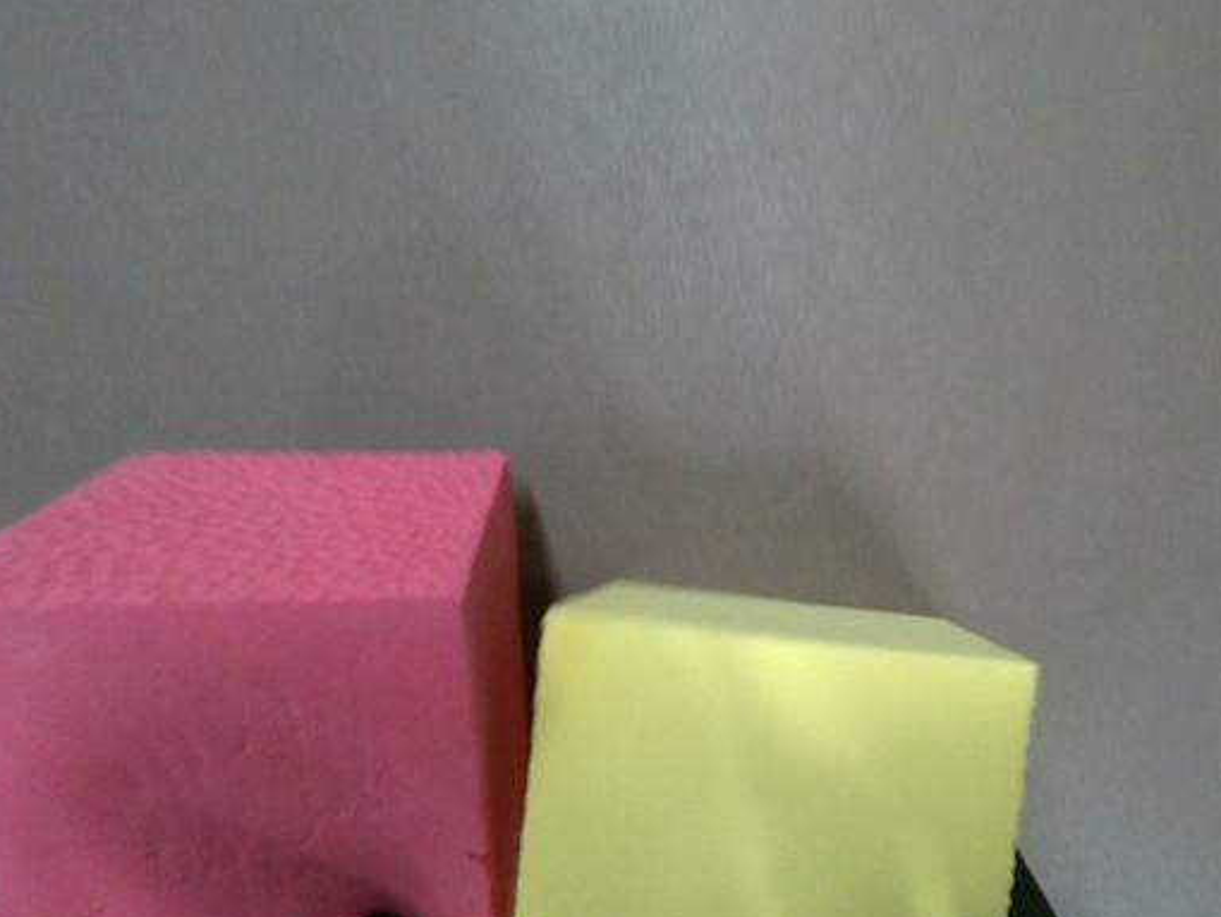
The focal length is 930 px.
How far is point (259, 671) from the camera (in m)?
0.112
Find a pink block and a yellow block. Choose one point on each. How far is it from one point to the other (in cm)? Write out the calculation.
Pink block: pixel (252, 709), depth: about 11.2 cm
Yellow block: pixel (769, 846), depth: about 11.6 cm
Offset in the image plane: about 6.6 cm
Depth offset = 11.6 - 11.2 = 0.4 cm
Straight-line distance = sqrt(offset in the image plane^2 + depth offset^2) = sqrt(6.6^2 + 0.4^2) = 6.6 cm
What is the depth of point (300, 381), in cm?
17.4
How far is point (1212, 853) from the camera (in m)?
0.179
